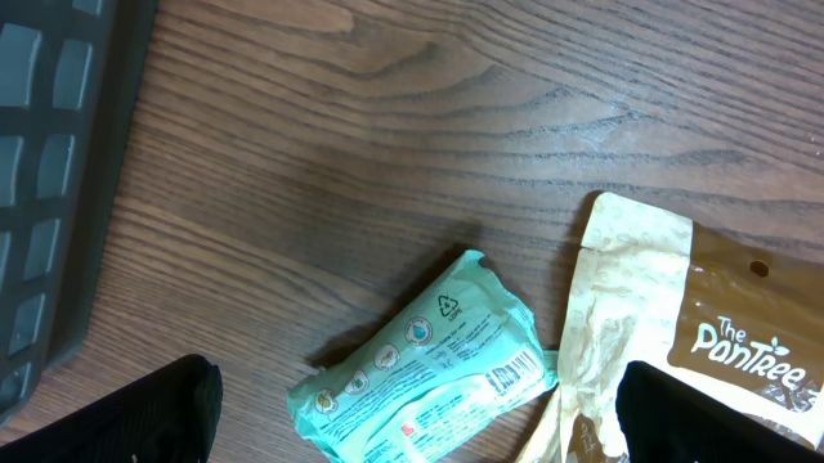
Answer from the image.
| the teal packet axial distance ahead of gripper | 8 centimeters |
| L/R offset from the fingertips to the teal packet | 2 centimeters right |
